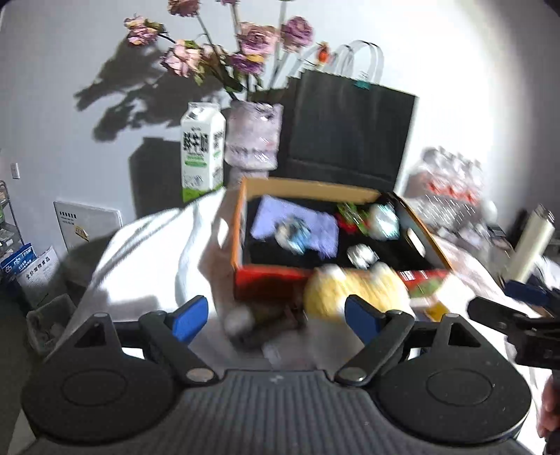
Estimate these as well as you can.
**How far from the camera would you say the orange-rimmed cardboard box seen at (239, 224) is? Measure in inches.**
14.3 in

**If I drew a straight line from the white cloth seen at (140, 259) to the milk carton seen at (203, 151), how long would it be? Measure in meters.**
0.273 m

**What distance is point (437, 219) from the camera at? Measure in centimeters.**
67.4 cm

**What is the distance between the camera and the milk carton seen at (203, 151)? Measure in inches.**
19.8 in

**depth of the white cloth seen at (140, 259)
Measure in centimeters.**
32.5 cm

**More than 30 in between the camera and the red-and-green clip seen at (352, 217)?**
no

